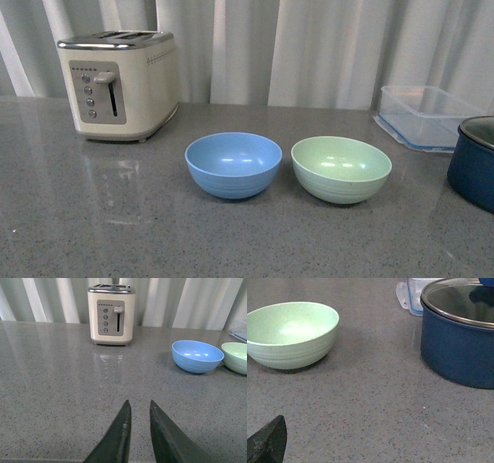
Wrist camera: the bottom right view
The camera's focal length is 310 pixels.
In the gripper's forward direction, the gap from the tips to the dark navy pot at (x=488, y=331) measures 21.5 cm.
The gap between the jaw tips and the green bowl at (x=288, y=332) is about 39.4 cm.
